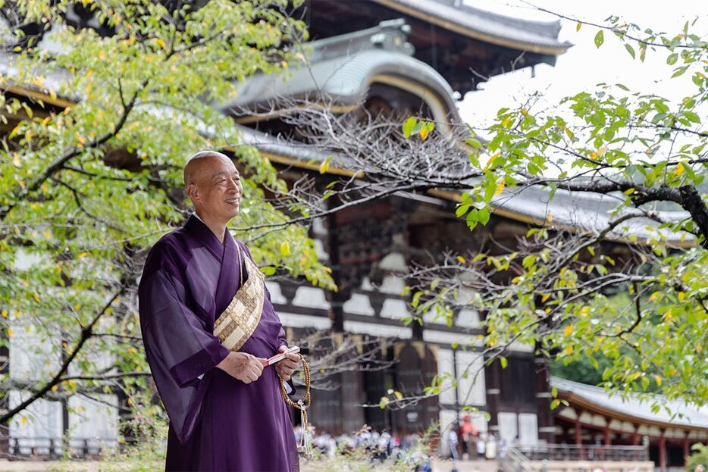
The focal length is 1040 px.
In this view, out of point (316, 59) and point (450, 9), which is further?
point (450, 9)

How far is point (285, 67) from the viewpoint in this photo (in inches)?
341

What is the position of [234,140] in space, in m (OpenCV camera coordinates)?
(-0.93, -0.75, 8.12)

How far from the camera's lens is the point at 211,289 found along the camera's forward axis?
3.86 meters

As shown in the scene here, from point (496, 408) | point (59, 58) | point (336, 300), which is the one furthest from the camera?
point (496, 408)

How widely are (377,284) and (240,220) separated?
875 cm

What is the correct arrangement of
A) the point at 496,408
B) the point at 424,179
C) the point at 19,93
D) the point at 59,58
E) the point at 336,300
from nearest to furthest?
the point at 424,179, the point at 59,58, the point at 19,93, the point at 336,300, the point at 496,408

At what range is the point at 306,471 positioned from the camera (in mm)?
8203

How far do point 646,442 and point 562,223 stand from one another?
65.8ft

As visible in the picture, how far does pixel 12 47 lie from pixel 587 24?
5089 mm

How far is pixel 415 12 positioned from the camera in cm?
1875

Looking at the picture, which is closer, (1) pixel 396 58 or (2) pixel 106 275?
(2) pixel 106 275

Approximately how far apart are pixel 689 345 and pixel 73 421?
754cm

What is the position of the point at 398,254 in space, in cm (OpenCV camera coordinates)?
(74, 32, 1742)

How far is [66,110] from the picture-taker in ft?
25.8

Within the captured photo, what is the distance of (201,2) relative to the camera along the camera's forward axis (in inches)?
603

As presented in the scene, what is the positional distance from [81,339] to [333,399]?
8392mm

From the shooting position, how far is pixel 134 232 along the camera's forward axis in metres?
7.77

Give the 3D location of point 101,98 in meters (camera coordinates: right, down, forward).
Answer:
(-1.92, -1.05, 7.89)

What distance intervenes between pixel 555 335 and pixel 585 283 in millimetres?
1005

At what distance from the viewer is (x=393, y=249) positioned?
1619 cm

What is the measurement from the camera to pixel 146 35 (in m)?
11.4

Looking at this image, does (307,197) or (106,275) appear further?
(307,197)
